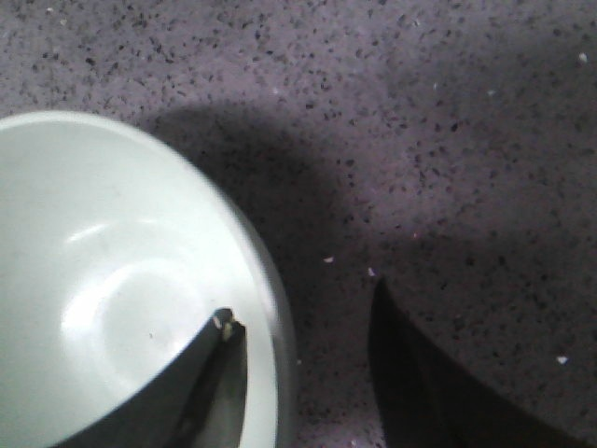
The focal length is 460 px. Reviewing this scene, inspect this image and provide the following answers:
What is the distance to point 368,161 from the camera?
151mm

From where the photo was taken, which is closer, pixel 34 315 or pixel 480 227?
pixel 480 227

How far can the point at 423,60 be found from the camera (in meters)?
0.15

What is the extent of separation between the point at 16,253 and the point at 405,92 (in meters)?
0.14

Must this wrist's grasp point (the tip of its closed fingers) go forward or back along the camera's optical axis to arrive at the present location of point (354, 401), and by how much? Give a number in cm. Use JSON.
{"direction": "forward", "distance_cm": 3.0}

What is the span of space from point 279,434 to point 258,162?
0.09 m

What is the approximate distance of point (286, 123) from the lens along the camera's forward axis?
16.0 centimetres

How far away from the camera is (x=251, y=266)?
0.335ft

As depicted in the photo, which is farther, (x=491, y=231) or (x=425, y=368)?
(x=491, y=231)

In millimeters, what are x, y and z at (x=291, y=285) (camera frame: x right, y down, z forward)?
(-4, 24, 155)

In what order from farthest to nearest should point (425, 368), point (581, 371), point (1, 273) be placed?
1. point (1, 273)
2. point (581, 371)
3. point (425, 368)

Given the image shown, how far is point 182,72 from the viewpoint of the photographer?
173mm

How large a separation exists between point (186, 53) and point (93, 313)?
0.342 ft

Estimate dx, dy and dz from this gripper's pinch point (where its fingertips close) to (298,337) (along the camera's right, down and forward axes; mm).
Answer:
(-2, 9, 36)

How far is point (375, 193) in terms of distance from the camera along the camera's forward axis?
0.491 feet

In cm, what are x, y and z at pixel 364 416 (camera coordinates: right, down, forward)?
(2.0, 6.4, 14.6)

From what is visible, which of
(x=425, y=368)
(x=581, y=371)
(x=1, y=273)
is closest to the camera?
(x=425, y=368)

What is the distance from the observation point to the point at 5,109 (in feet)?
0.64

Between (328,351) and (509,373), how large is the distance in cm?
5.4

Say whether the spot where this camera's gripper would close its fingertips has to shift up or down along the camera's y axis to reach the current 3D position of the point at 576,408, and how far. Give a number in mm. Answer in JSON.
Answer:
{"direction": "down", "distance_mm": 23}

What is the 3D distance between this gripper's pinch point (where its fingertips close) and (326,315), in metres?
0.04

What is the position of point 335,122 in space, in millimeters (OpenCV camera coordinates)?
(11, -31, 155)

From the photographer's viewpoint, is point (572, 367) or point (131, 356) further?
point (131, 356)

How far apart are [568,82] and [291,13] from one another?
92 mm

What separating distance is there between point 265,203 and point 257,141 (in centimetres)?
2.2

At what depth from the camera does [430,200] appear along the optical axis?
0.14m

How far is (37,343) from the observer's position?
168 mm
